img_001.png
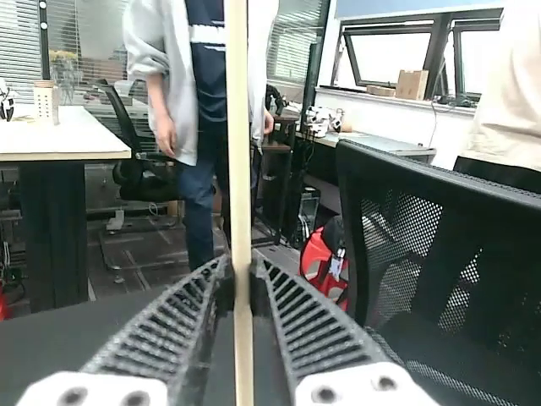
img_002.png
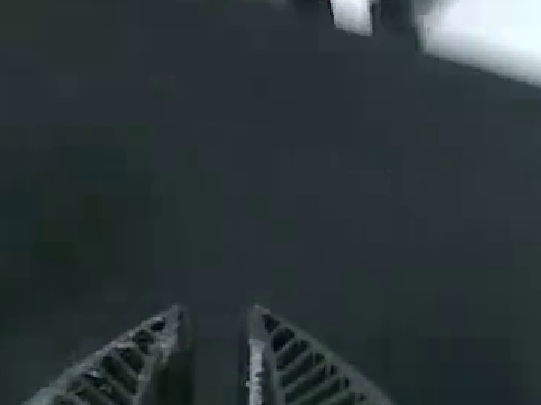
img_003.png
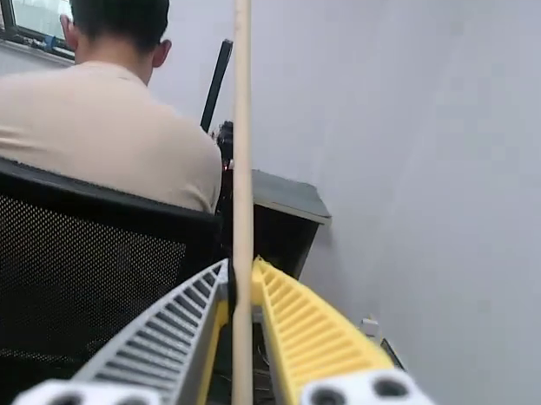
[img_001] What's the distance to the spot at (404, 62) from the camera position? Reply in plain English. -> The z-distance from the camera to the spot at (404, 62) is 2.55 m.
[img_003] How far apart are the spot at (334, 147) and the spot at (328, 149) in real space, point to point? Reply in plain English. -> The actual distance between the spot at (334, 147) and the spot at (328, 149) is close to 0.03 m.
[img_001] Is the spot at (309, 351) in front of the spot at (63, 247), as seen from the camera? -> Yes.
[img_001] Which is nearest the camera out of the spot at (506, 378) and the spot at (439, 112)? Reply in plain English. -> Of the spot at (506, 378) and the spot at (439, 112), the camera is closer to the spot at (506, 378).
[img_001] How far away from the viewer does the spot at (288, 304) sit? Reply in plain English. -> Measured from the camera, the spot at (288, 304) is 0.10 m away.
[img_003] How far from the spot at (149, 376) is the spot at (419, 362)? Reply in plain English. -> The Euclidean distance from the spot at (419, 362) to the spot at (149, 376) measures 1.39 m.
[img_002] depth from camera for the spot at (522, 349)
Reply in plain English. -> Seen from the camera, the spot at (522, 349) lies at a depth of 0.36 m.
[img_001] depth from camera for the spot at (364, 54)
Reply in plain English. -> The distance between the camera and the spot at (364, 54) comes out to 2.77 m.
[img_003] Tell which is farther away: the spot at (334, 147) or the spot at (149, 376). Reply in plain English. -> When the spot at (334, 147) and the spot at (149, 376) are compared by camera distance, the farther is the spot at (334, 147).
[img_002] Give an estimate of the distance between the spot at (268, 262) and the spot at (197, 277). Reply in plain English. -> The straight-line distance between the spot at (268, 262) and the spot at (197, 277) is 0.04 m.
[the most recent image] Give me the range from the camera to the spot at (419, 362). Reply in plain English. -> The photo places the spot at (419, 362) at a depth of 1.29 m.
